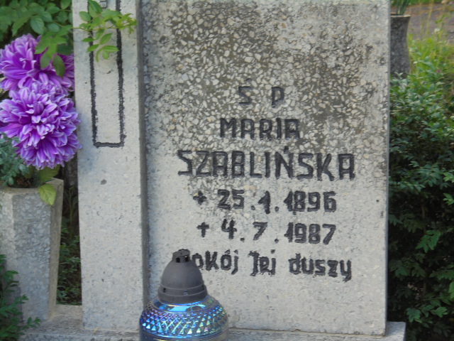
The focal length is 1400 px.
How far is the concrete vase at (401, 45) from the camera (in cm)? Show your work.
Opposite edges: (402, 14), (402, 76)
Actual size: about 20.8 cm
Size in the image = 76 - 14 = 62 px
Depth = focal length * actual size / size in the image = 1400 * 20.8 / 62 = 469.7 cm
